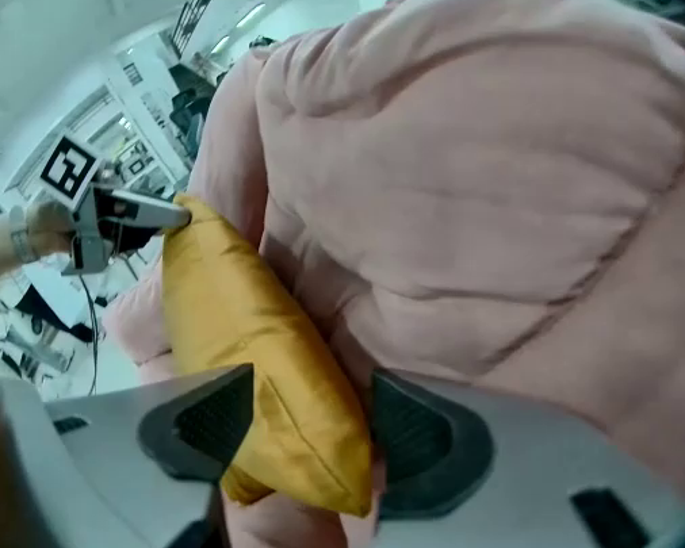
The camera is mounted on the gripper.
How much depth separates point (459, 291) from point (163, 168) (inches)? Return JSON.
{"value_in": 68.2}

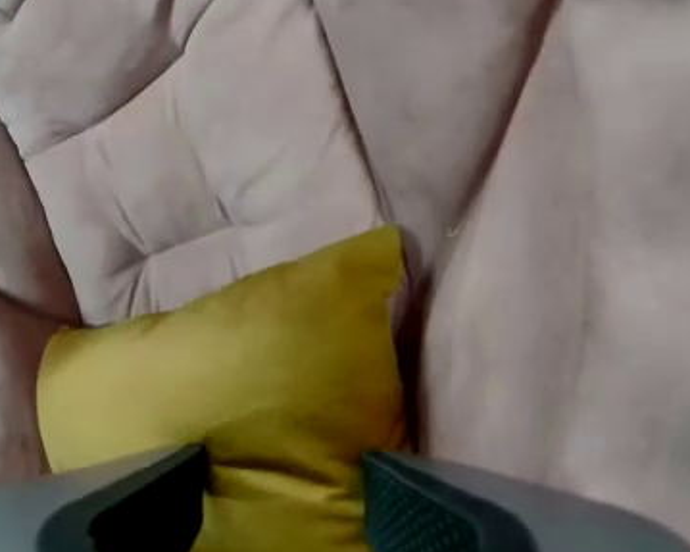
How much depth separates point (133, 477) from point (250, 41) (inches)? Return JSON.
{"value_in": 3.8}

